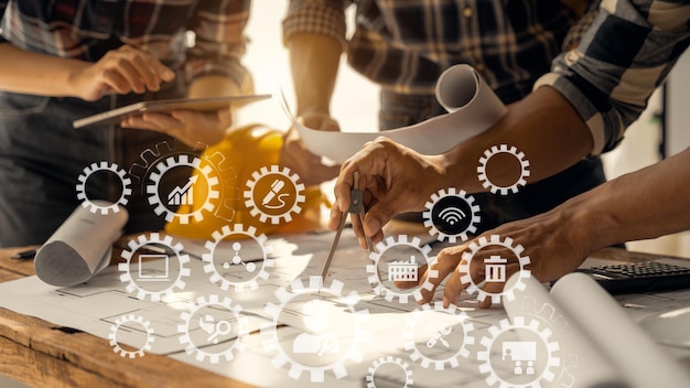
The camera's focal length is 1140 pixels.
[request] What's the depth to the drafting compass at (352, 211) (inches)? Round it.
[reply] Estimated at 52 inches.
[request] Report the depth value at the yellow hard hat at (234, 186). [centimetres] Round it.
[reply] Depth: 156 centimetres.
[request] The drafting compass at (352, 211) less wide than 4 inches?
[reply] yep
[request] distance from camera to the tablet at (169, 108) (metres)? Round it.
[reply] Roughly 1.52 metres.
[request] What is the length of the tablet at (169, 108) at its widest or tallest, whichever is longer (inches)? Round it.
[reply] Best guess, 10 inches.
